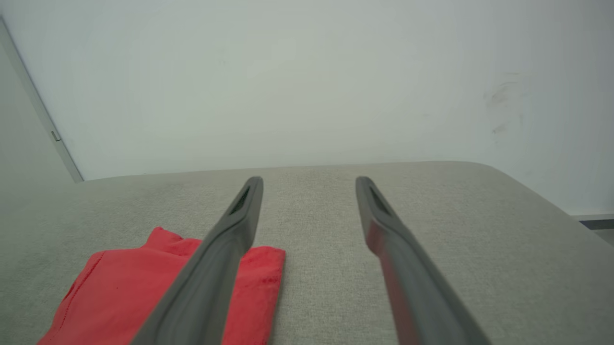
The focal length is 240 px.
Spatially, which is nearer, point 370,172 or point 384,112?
point 370,172

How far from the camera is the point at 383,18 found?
56.1cm

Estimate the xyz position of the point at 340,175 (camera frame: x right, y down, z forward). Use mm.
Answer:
(73, 8, 489)

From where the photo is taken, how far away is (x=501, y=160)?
26.25 inches

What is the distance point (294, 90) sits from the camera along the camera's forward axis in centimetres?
64.8

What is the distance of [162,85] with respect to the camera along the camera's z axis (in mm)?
683

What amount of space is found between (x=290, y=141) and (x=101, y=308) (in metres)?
0.557

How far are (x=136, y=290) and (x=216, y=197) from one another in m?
0.215

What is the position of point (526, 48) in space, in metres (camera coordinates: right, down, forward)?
(0.548, -0.305, 0.552)

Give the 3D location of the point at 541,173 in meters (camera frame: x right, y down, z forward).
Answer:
(0.705, 0.007, 0.672)

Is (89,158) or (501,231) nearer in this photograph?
(501,231)

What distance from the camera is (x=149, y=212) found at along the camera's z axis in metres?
0.409

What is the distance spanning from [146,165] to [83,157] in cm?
26.5

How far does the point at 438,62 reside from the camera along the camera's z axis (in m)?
0.587

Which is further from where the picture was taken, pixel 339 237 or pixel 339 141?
pixel 339 141

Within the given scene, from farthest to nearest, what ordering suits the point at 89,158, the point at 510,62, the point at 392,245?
the point at 89,158 > the point at 510,62 > the point at 392,245

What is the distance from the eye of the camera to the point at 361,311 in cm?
22.3

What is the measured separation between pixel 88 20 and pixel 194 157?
1.572ft

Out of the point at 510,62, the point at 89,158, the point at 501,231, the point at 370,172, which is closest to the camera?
the point at 501,231

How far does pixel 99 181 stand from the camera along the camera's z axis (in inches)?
23.76

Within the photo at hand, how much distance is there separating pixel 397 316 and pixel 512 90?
0.781m

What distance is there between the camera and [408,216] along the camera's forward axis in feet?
1.110

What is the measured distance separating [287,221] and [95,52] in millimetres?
794
